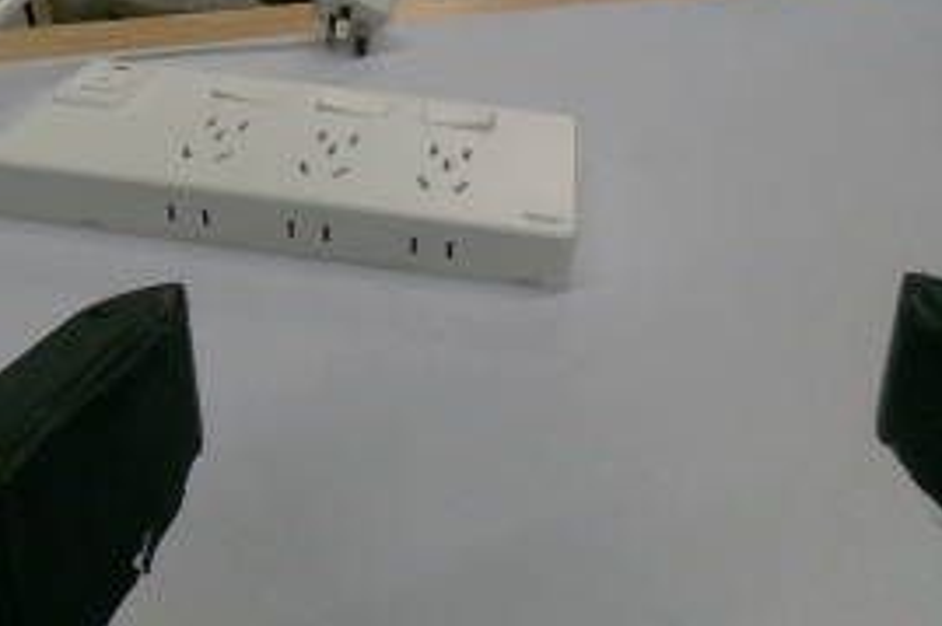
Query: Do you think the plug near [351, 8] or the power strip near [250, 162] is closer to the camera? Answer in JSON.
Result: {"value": "power strip"}
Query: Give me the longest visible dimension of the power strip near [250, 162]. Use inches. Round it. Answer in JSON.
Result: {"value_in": 8}
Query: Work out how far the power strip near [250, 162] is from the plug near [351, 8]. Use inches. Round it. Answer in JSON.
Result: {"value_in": 6}
